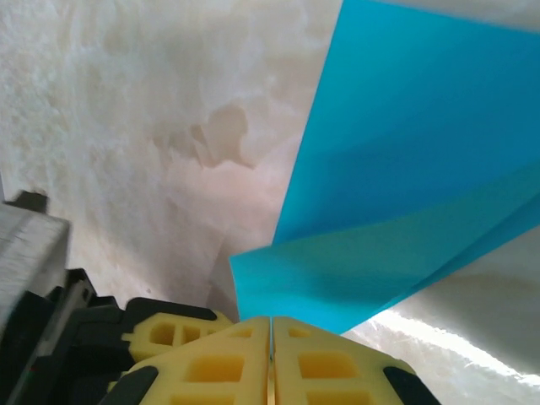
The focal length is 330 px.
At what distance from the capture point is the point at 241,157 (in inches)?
5.59

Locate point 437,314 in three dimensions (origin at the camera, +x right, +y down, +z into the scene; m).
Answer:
(0.050, 0.032, 0.098)

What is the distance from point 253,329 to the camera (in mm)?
81

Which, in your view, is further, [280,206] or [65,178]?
[65,178]

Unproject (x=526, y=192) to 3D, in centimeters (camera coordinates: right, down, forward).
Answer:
(6.1, -0.3, 7.9)

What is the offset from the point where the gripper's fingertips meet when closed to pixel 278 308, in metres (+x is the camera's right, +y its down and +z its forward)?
(0.003, 0.008, 0.047)

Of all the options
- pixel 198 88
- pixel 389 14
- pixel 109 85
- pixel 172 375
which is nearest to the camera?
pixel 172 375

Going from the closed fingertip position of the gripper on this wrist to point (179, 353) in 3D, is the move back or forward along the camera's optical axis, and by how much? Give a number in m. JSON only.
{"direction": "back", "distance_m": 0.024}

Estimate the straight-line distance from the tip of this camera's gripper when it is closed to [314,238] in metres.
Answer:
0.041

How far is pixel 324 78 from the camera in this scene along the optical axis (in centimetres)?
11.0

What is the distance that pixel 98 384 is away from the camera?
11.8cm

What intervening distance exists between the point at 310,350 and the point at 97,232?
0.245m

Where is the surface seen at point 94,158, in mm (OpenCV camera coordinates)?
(-131, -36, 245)

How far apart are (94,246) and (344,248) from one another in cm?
23.8

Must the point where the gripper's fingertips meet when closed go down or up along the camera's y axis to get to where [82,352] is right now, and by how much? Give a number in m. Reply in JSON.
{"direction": "down", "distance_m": 0.018}

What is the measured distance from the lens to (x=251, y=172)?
5.49 inches

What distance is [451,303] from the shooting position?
3.73 inches

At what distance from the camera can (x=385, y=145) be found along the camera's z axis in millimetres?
99

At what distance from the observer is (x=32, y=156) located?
0.358m

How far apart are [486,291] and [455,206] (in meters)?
0.024

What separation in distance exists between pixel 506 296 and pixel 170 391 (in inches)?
3.32

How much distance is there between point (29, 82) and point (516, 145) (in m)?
0.399

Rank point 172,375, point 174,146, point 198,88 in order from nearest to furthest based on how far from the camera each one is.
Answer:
point 172,375
point 198,88
point 174,146

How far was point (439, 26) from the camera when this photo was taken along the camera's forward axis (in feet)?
0.279

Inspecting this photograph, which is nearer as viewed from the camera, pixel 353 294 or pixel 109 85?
pixel 353 294

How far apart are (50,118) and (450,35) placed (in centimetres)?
32.9

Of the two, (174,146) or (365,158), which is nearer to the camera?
(365,158)
